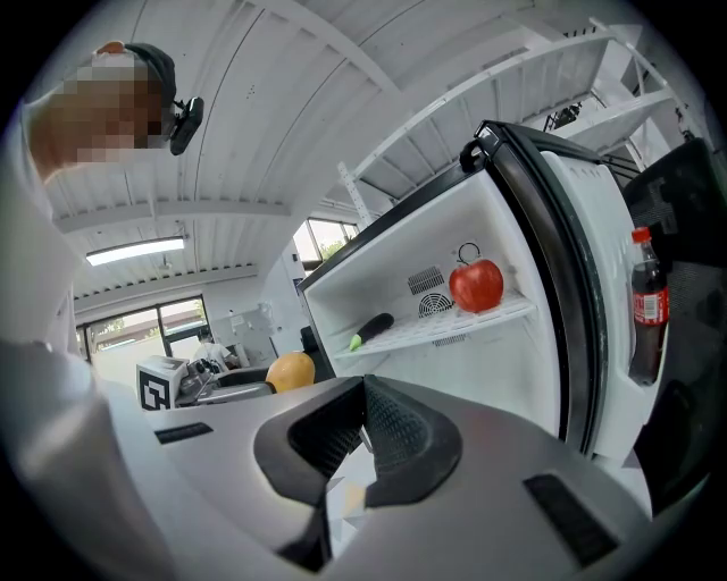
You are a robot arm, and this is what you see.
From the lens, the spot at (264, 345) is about 2719 mm away.
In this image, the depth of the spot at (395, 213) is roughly 210 mm.
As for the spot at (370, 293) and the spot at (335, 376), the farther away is the spot at (370, 293).
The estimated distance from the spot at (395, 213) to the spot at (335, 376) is 333 mm.
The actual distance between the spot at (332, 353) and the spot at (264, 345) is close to 3025 mm.
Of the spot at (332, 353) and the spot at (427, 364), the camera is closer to the spot at (332, 353).
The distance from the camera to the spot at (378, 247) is 260 mm.
